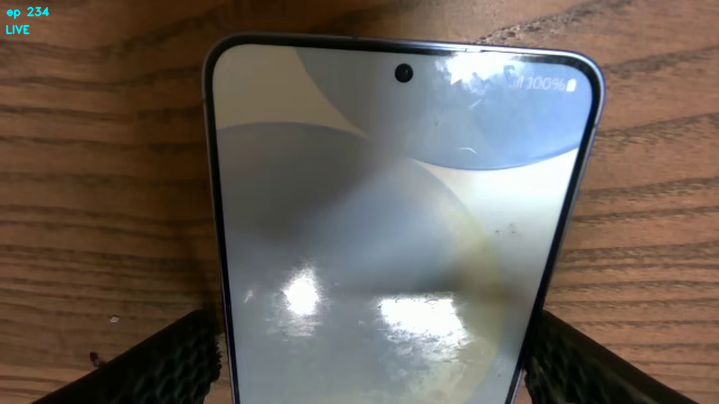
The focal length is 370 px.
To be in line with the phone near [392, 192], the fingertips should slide 0.3 inches to the right.
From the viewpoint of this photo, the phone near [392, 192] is 3.1 inches away.
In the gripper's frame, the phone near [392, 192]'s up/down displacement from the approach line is 1.6 inches up.
